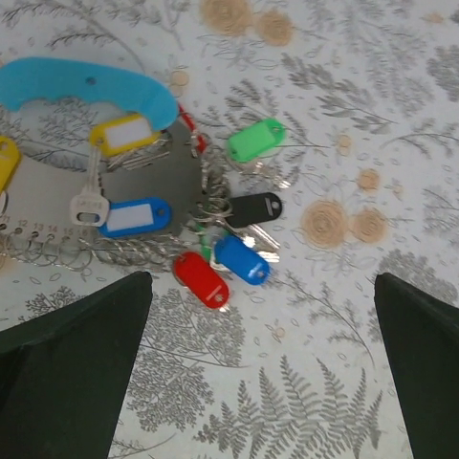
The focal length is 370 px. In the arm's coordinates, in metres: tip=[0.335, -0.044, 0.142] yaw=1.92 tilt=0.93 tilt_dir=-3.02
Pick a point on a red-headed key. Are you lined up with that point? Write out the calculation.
Red-headed key: pixel (192, 270)
Spot straight below the gripper: (212, 263)
Error right in the picture: about -0.015 m
Error up in the picture: about -0.004 m
Picture right, in the arm's axes = (cos(yaw), sin(yaw)) = (cos(1.92), sin(1.92)) = (-0.342, 0.940)
Picture up, in the arm's axes = (-sin(yaw), cos(yaw)) = (-0.940, -0.342)
Move = error right * picture right + error up * picture up = -0.015 * (-0.342, 0.940) + (-0.004) * (-0.940, -0.342) = (0.009, -0.013) m
Goal = tip + move = (0.335, -0.044) + (0.009, -0.013) = (0.344, -0.057) m
Distance to move = sqrt(0.009^2 + (-0.013)^2) = 0.016 m
Lined up (within 0.02 m)? 0.016 < 0.02, so yes
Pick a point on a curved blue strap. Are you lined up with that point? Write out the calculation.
Curved blue strap: pixel (24, 80)
Spot straight below the gripper: (212, 263)
Error right in the picture: about -0.123 m
Error up in the picture: about 0.120 m
Picture right, in the arm's axes = (cos(yaw), sin(yaw)) = (cos(1.92), sin(1.92)) = (-0.342, 0.940)
Picture up, in the arm's axes = (-sin(yaw), cos(yaw)) = (-0.940, -0.342)
Move = error right * picture right + error up * picture up = -0.123 * (-0.342, 0.940) + 0.120 * (-0.940, -0.342) = (-0.071, -0.157) m
Goal = tip + move = (0.335, -0.044) + (-0.071, -0.157) = (0.264, -0.201) m
Distance to move = sqrt((-0.071)^2 + (-0.157)^2) = 0.172 m
Lined up (within 0.02 m)? 0.172 >= 0.02, so no
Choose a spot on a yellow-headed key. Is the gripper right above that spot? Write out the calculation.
Yellow-headed key: pixel (128, 133)
Spot straight below the gripper: (212, 263)
Error right in the picture: about -0.059 m
Error up in the picture: about 0.092 m
Picture right, in the arm's axes = (cos(yaw), sin(yaw)) = (cos(1.92), sin(1.92)) = (-0.342, 0.940)
Picture up, in the arm's axes = (-sin(yaw), cos(yaw)) = (-0.940, -0.342)
Move = error right * picture right + error up * picture up = -0.059 * (-0.342, 0.940) + 0.092 * (-0.940, -0.342) = (-0.066, -0.087) m
Goal = tip + move = (0.335, -0.044) + (-0.066, -0.087) = (0.269, -0.131) m
Distance to move = sqrt((-0.066)^2 + (-0.087)^2) = 0.109 m
Lined up (within 0.02 m)? 0.109 >= 0.02, so no
